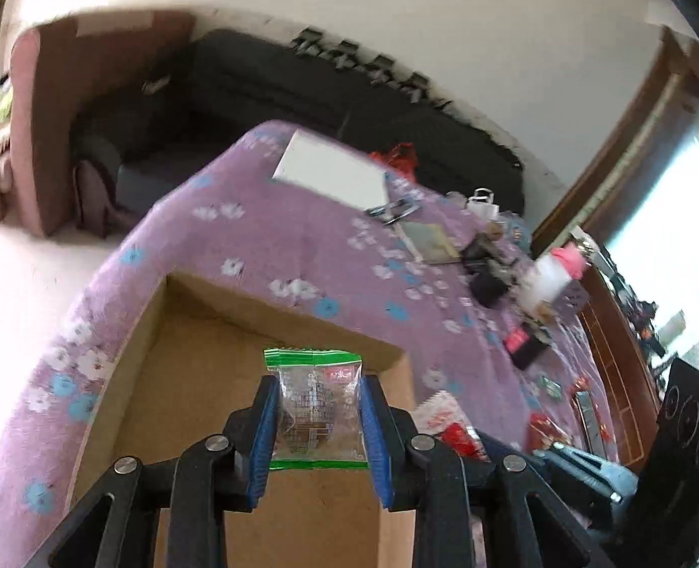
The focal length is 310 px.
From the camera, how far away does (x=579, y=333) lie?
0.60 m

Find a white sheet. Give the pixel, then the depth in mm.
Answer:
[334, 172], 490 mm

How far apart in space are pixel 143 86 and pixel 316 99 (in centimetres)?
77.7

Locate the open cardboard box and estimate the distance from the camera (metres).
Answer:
(193,376), 0.188 metres

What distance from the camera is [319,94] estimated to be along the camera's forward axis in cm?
118.3

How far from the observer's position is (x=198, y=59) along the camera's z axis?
101.5 cm

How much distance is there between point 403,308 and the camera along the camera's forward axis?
0.35 meters

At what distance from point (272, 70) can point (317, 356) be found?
142.3 centimetres

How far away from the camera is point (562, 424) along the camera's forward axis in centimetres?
36.3

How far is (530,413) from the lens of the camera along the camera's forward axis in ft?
1.12

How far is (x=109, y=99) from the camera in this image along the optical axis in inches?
30.31

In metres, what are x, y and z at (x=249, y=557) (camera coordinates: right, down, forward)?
(-0.055, 0.162, 0.123)

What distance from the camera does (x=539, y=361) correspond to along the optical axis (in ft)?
1.38

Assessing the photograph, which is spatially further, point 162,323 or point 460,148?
point 460,148

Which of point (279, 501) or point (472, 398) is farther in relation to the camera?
point (472, 398)

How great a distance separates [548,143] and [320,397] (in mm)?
1988

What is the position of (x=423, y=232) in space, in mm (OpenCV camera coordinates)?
(121, -83, 490)

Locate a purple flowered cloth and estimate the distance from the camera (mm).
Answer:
[284,245], 320 mm

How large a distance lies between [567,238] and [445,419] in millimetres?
1719

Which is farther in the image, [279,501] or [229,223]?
[229,223]
